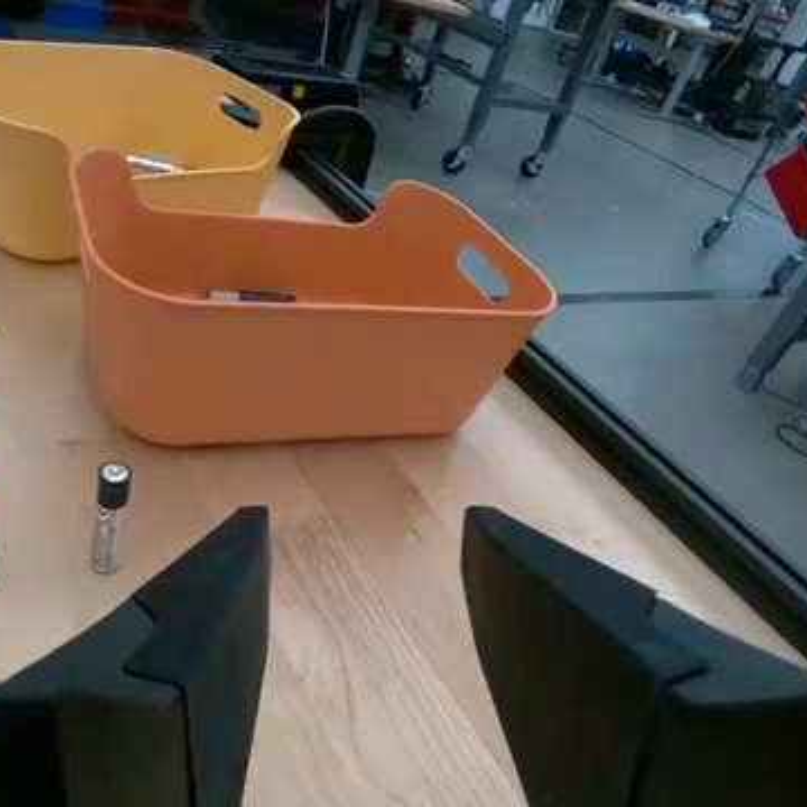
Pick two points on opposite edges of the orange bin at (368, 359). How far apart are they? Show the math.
Real size ≈ 18.0 cm
Edge pixels: (87, 292), (528, 338)
Size in the image = √((528 − 87)² + (338 − 292)²) = 443 px
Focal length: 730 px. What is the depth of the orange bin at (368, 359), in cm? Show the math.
Depth = focal length × real size ÷ size in the image = 730 × 18.0 ÷ 443 = 29.7 cm
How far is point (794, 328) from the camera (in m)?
2.411
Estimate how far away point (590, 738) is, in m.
0.069
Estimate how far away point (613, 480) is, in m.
0.360
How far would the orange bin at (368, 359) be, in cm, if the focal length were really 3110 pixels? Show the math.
Depth = focal length × real size ÷ size in the image = 3110 × 18.0 ÷ 443 = 126.4 cm
